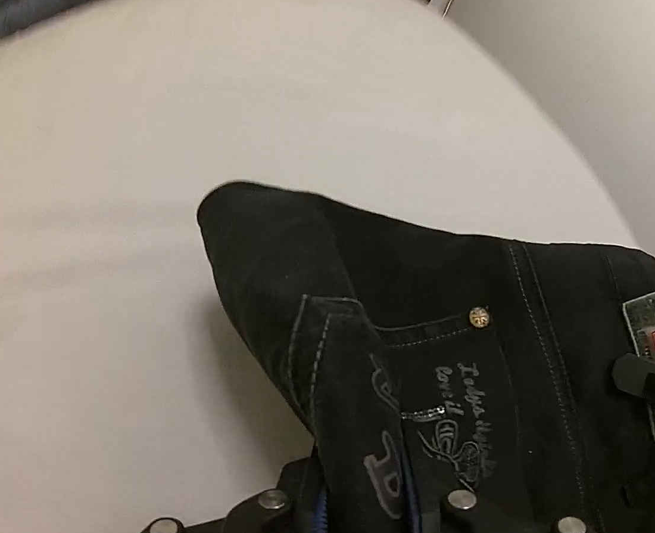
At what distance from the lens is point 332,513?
7.5 centimetres

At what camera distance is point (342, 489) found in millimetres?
77

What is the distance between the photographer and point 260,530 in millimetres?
58

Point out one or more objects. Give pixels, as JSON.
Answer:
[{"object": "white bed", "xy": [98, 279]}]

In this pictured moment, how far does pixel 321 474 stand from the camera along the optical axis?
0.273 feet

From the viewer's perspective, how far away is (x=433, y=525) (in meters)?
0.060

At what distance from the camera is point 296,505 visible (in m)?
0.070
